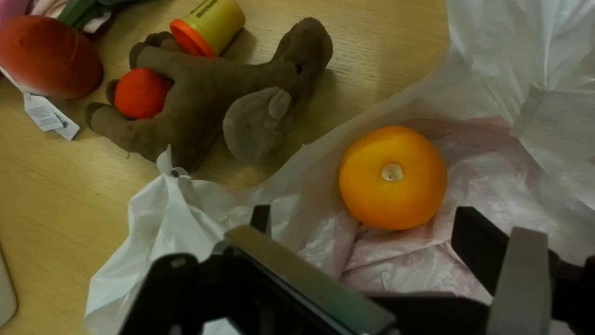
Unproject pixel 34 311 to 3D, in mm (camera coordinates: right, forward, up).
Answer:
(-242, 312, -131)

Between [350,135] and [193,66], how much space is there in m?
0.135

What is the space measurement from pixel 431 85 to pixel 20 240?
393mm

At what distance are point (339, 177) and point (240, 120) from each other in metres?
0.084

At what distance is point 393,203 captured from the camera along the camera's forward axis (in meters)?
0.227

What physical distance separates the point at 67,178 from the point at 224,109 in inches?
7.46

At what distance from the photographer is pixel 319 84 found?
31.3cm

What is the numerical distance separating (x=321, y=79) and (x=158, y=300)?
26.1 cm

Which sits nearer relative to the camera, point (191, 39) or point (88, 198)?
point (191, 39)

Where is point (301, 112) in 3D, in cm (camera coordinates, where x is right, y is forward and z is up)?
(0.3, 31.0, 5.1)

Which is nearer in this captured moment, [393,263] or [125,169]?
[393,263]

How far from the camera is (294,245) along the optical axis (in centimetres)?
25.4

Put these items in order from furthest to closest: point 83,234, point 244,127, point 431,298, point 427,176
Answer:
point 83,234 → point 244,127 → point 427,176 → point 431,298

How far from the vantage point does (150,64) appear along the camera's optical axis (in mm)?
292

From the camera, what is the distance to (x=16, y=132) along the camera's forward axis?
0.362m

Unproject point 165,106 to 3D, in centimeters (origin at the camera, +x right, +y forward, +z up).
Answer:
(-10.9, 27.8, 5.1)

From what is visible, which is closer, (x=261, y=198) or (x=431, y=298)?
(x=431, y=298)

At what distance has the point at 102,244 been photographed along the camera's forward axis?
31.6 cm

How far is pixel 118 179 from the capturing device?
32.9 centimetres

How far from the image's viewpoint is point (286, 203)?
25.2cm

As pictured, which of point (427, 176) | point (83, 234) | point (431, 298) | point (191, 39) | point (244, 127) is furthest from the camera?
point (83, 234)

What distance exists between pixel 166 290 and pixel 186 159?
20.8 cm

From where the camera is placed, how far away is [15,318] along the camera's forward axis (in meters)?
0.314
